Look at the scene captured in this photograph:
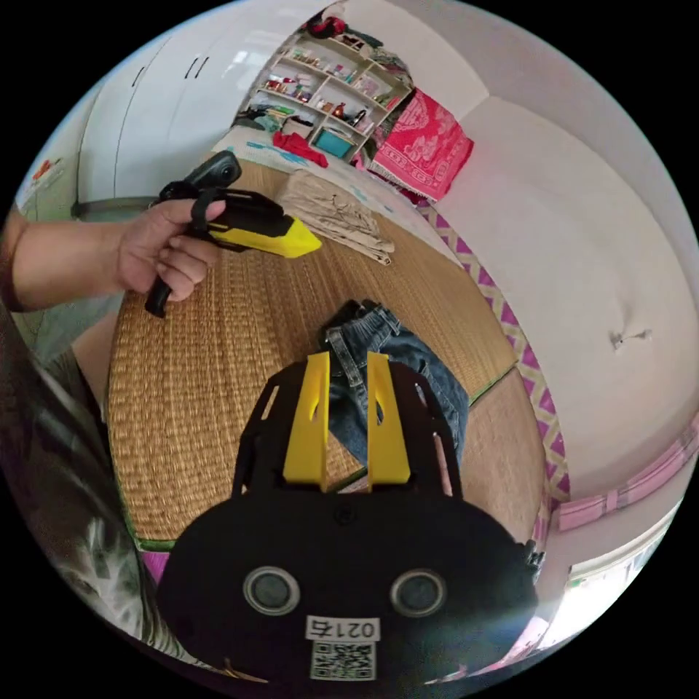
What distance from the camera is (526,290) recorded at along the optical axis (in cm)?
135.2

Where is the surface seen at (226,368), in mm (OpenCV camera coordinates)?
(-191, 15, 275)

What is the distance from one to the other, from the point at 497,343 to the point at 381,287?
3.588 ft

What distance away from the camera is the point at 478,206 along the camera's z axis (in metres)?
1.497

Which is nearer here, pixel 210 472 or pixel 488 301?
pixel 210 472

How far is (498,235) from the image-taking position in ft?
4.710

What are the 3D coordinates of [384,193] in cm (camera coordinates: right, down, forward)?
(25.9, -142.3, 145.7)

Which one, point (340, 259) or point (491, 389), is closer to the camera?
point (340, 259)

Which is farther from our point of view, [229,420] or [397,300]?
[397,300]

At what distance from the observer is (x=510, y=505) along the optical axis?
59.3cm

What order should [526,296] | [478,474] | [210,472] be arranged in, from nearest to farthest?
[210,472], [478,474], [526,296]

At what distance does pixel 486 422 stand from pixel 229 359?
2.855ft

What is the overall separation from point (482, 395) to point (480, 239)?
5.422ft

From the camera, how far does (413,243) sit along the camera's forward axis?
44.00 inches

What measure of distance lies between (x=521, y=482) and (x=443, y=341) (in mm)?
853

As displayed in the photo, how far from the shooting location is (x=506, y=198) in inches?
49.85

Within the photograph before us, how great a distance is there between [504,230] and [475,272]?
1.676 feet

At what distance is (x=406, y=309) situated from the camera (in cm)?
67.2

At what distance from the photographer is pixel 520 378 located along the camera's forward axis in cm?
137.2

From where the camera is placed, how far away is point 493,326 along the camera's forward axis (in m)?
1.350

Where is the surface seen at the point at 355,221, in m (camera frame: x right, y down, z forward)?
(0.003, -0.513, 0.686)

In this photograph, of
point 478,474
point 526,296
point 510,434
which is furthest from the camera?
point 526,296
